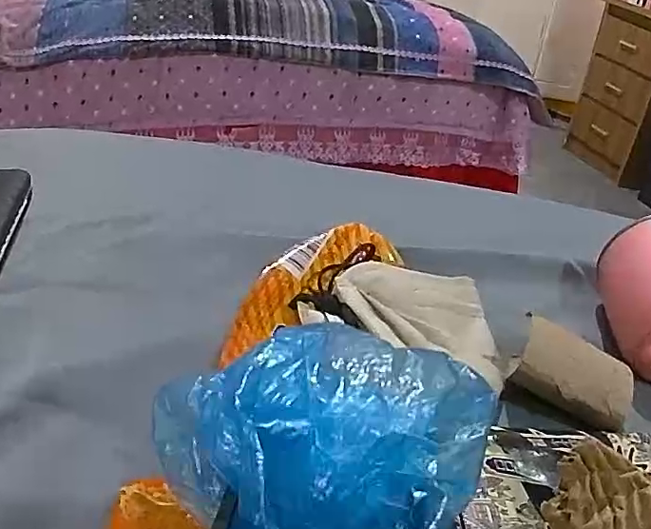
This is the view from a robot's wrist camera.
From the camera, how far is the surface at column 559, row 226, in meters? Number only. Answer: 0.385
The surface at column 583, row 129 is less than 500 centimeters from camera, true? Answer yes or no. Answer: Yes
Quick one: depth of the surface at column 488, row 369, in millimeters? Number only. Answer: 234
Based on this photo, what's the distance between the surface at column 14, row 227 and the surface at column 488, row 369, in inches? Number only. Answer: 9.7
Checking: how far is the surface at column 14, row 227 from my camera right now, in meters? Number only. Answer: 0.284
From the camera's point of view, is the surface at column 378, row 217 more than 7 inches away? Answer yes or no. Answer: Yes
